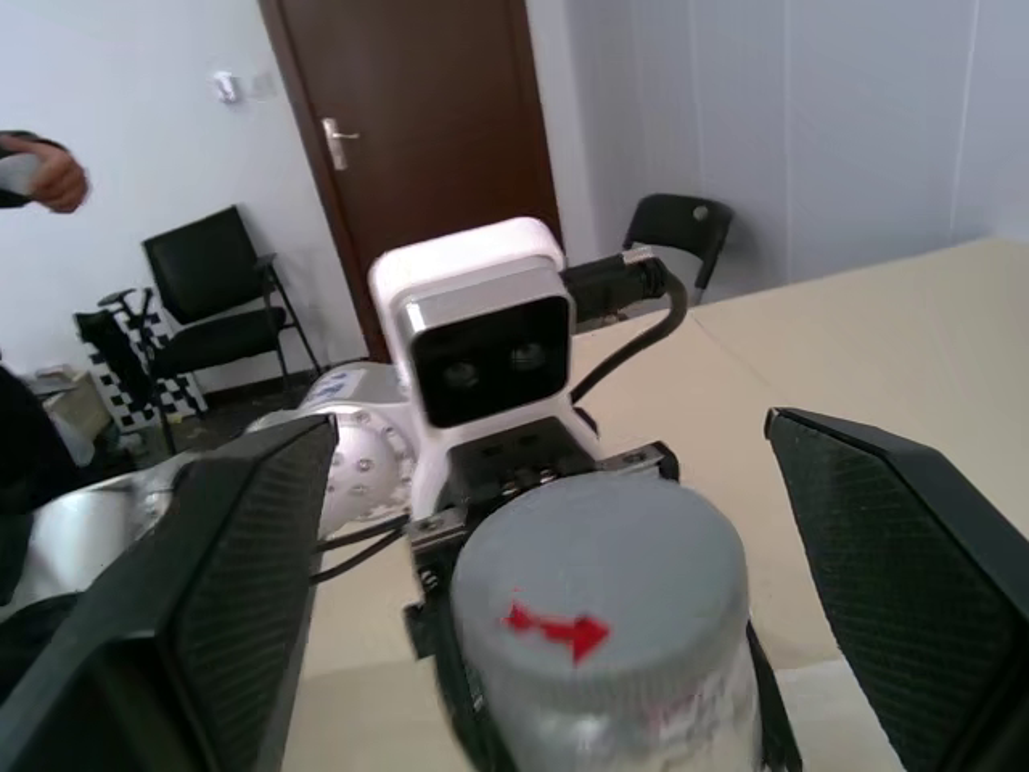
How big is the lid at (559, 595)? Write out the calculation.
Physical size: about 4.5 cm
Opposite edges: (454, 608), (745, 573)
Apparent size = sqrt((745 - 454)^2 + (608 - 573)^2) = 293 px
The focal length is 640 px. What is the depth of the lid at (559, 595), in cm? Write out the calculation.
Distance = focal length * physical size / apparent size = 640 * 4.5 / 293 = 9.8 cm
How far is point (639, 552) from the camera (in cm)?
10.0
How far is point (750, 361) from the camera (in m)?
0.587
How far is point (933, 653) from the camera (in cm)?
6.5
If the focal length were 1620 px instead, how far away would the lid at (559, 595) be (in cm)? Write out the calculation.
Distance = focal length * physical size / apparent size = 1620 * 4.5 / 293 = 24.9 cm
